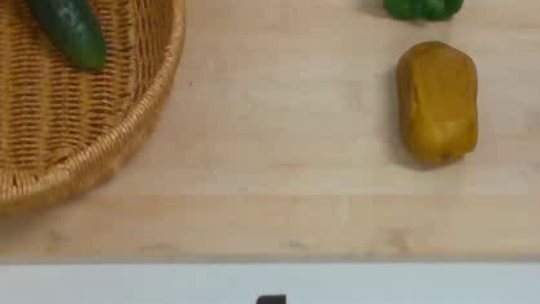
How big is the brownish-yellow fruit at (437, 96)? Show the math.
True size ≈ 8.6 cm
Edges: (436, 42), (439, 164)
Apparent size = √((439 - 436)² + (164 - 42)²) = 122 px
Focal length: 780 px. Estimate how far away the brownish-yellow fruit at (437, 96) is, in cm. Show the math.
Depth = focal length · true size / apparent size = 780 · 8.6 / 122 = 55.0 cm
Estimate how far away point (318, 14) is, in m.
0.610
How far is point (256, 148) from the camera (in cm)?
56.2
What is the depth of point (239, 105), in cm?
57.5
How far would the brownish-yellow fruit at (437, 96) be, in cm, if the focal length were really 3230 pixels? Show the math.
Depth = focal length · true size / apparent size = 3230 · 8.6 / 122 = 227.7 cm
